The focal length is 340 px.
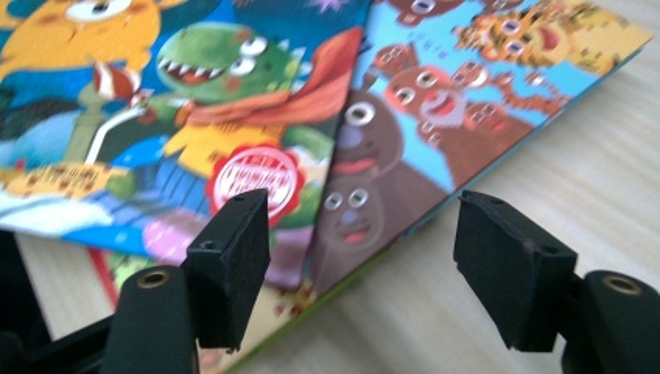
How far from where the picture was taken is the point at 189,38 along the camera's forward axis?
0.580 ft

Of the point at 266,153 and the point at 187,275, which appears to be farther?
the point at 266,153

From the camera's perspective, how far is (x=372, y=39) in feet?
0.560

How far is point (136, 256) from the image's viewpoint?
0.351ft

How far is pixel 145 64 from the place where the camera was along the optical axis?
0.560ft

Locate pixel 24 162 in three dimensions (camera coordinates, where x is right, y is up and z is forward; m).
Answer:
(-0.126, 0.010, 0.139)

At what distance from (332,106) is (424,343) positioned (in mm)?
104

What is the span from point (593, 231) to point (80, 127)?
0.232 metres

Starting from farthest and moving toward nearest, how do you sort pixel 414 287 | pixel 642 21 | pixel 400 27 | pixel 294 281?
pixel 642 21, pixel 400 27, pixel 414 287, pixel 294 281

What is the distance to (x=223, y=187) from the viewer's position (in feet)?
0.399

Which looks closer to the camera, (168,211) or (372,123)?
(168,211)

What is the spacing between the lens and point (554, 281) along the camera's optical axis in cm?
6.3

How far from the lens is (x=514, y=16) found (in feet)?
0.564

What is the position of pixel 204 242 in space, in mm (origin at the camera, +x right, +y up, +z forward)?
(-26, -11, 69)

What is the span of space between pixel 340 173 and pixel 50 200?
109 millimetres

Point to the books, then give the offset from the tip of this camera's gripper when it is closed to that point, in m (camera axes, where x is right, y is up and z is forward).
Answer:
(327, 156), offset (-0.009, 0.021, 0.023)

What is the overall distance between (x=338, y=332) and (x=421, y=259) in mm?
47

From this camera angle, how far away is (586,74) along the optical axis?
15.1 cm
